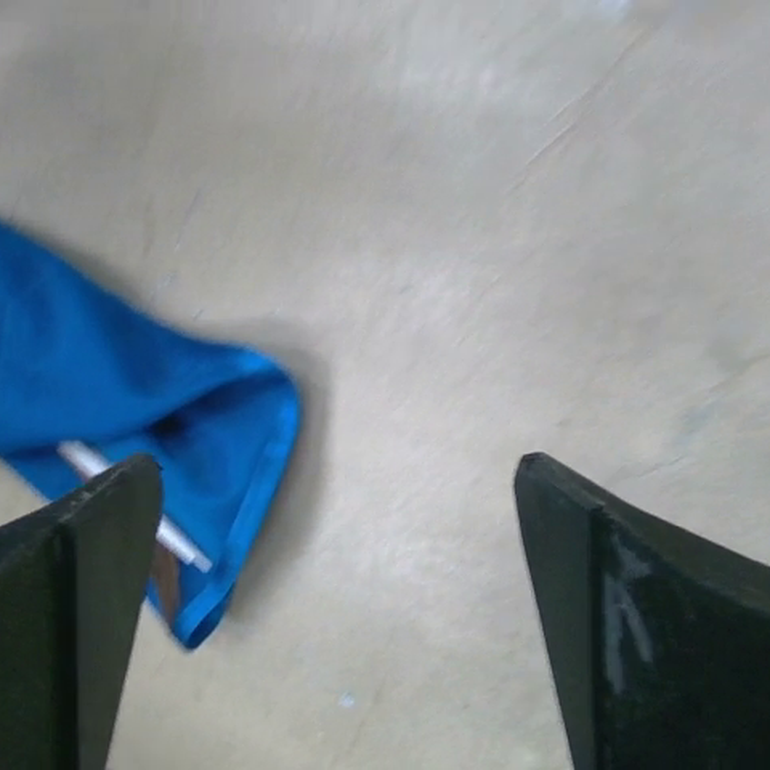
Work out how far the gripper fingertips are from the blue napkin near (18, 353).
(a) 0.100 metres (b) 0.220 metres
b
